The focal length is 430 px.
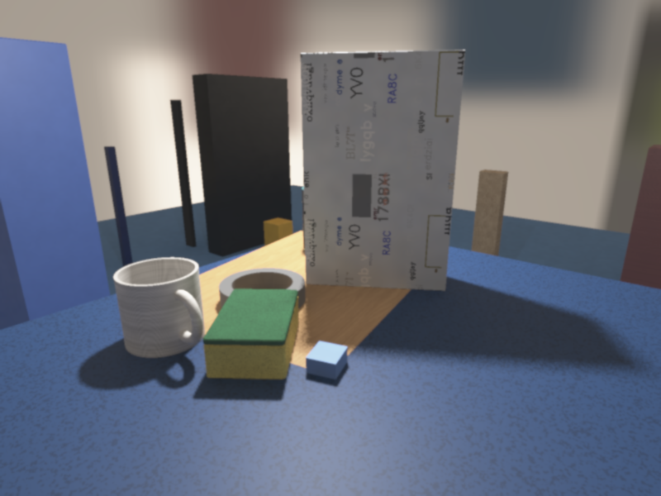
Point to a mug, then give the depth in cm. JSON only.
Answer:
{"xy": [160, 306], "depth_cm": 41.1}

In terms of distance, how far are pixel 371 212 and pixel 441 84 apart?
17.2cm

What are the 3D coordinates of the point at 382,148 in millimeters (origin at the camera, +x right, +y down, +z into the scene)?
(63, -122, 530)

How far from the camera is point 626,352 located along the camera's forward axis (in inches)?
16.94

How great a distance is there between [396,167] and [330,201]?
0.093m

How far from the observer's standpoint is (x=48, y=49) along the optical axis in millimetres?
1548

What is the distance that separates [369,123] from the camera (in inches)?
20.61

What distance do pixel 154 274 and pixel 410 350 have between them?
28.5 cm

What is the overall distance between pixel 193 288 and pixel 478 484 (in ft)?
0.987

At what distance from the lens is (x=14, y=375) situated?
0.397 m

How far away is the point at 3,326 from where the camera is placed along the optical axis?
2.011 meters

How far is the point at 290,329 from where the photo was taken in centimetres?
41.5

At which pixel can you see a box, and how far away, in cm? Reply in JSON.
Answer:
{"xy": [379, 166], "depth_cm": 53.8}

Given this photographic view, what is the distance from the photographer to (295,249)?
2.461 feet

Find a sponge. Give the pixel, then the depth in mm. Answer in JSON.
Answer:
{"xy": [253, 335], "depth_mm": 384}

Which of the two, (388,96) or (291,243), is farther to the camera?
(291,243)

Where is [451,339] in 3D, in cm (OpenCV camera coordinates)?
(12.7, 9.6, 45.6)

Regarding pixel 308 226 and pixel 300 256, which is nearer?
pixel 308 226

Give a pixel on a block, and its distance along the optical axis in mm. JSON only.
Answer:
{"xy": [326, 360], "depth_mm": 391}

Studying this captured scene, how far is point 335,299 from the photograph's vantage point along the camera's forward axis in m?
0.552

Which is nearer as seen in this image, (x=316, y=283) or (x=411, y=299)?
(x=411, y=299)
